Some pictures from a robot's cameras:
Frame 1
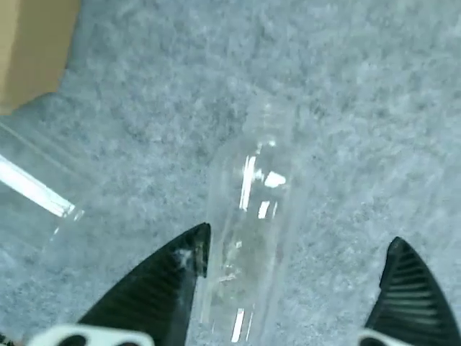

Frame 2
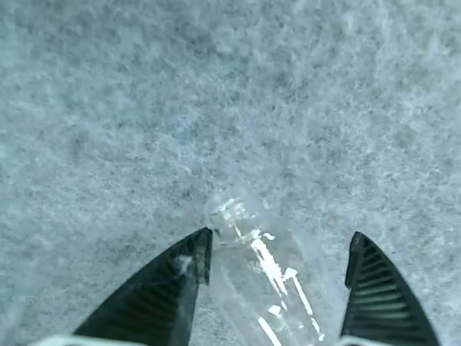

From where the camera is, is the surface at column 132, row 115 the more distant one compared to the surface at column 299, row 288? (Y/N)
N
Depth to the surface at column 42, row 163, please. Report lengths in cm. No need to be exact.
13 centimeters
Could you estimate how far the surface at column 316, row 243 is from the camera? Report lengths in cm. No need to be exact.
14 centimeters
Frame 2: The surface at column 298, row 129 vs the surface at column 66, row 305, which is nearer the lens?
the surface at column 298, row 129
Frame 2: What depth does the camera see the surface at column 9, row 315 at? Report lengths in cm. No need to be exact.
15 centimeters
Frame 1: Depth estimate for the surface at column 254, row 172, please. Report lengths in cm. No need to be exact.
16 centimeters
